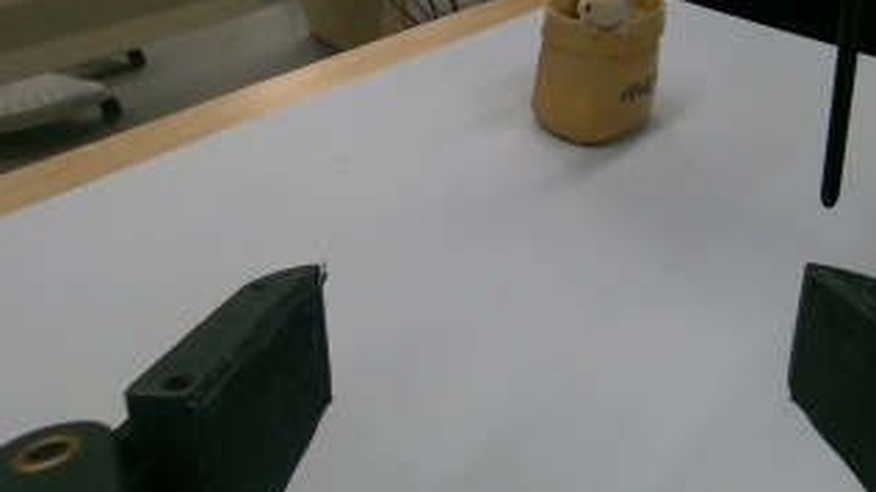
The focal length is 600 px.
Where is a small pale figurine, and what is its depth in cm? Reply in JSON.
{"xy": [606, 4], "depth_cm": 32.6}
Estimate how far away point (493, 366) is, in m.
0.264
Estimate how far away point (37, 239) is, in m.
0.338
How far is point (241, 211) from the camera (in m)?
0.352
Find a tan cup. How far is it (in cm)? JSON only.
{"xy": [598, 64], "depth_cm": 35.6}
